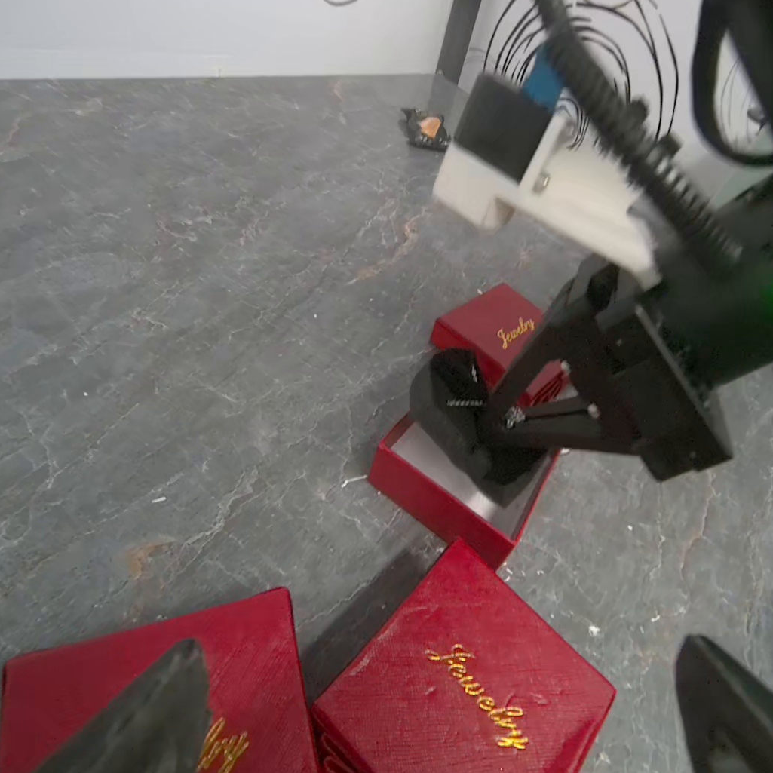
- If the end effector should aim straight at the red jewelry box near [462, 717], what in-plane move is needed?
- right by 0.8 centimetres, then down by 9.5 centimetres
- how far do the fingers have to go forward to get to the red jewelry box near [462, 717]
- around 4.5 centimetres
